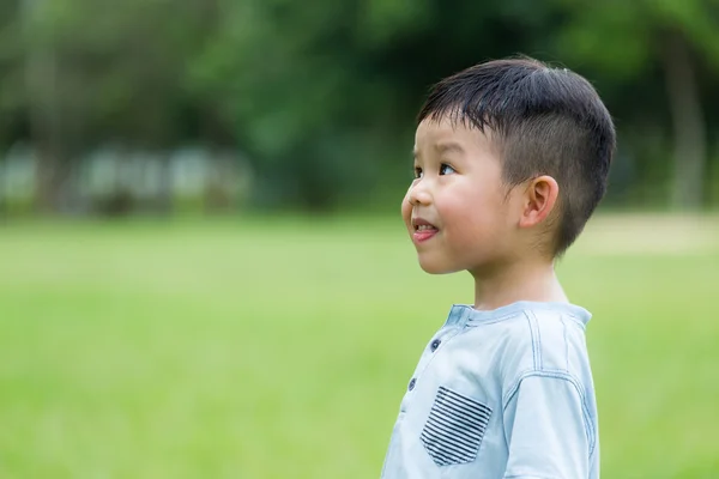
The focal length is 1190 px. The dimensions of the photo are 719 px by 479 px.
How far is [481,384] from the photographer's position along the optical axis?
6.43 ft

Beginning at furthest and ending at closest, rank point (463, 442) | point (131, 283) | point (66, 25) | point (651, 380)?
point (66, 25) > point (131, 283) > point (651, 380) > point (463, 442)

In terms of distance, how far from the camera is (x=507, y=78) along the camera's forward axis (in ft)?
6.83

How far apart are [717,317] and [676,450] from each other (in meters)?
4.22

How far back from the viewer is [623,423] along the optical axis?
5.23 m

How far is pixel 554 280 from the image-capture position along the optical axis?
82.6 inches

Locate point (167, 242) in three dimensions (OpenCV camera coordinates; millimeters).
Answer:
(-3099, 48, 19219)

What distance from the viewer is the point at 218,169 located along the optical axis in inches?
1679

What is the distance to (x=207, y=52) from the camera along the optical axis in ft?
119

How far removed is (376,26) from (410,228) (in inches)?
1027

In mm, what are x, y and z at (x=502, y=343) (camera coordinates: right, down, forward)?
(234, 169, 1946)

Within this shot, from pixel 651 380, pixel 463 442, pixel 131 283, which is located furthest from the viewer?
pixel 131 283

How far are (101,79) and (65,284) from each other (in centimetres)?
2714

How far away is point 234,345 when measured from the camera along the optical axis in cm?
788

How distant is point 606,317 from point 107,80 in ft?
103

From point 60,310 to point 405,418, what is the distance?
8.24 metres

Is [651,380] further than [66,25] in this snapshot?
No

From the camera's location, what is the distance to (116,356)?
7488 mm

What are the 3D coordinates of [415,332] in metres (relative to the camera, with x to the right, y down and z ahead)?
(0.38, 0.63, 8.04)

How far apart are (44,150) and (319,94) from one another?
14209 mm

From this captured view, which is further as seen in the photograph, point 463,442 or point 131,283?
point 131,283

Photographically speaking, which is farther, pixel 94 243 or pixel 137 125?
pixel 137 125

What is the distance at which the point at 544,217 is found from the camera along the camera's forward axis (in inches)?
81.2
